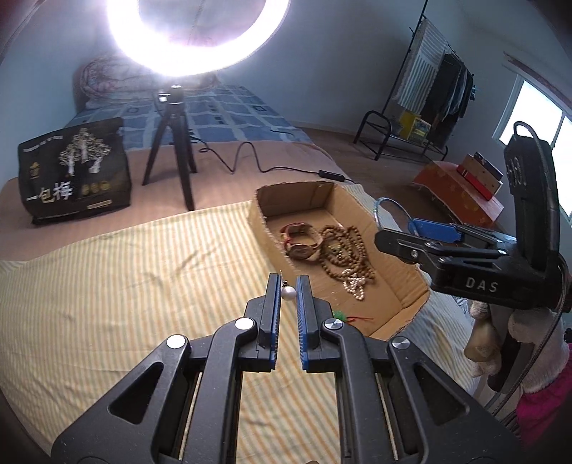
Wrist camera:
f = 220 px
**how much further back is the spot at <376, 324> compared to the spot at <457, 288>
In cm, please. Number only.**
17.5

**What's the camera depth reading for the spot at <397, 94>? In cm, please. Number only.**
149.8

**Estimate the distance between the camera and the spot at <225, 239>. In cm, please. Number only.**
31.5

**Say which is nearer to the lens: the spot at <425, 163> or the spot at <453, 250>.**
spot at <453, 250>

**Tell me how far into the scene the spot at <311, 218> sits, measured from the camera. In cm, please. Number only.**
39.0

